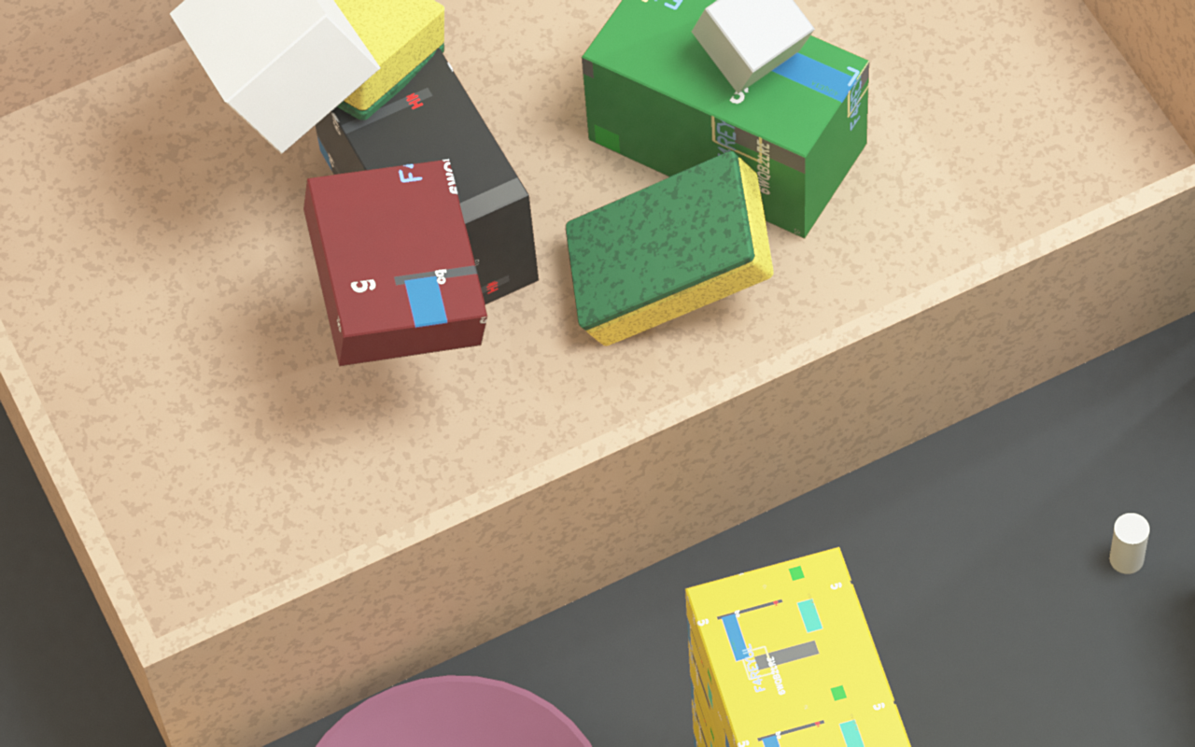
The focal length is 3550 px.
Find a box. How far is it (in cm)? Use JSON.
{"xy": [394, 262], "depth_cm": 164.9}
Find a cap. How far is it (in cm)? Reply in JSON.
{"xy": [1129, 543], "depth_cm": 164.8}
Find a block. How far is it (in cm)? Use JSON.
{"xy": [752, 36], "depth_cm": 169.9}
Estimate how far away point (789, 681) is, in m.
1.431
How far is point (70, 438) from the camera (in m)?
1.735
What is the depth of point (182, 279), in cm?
178.0
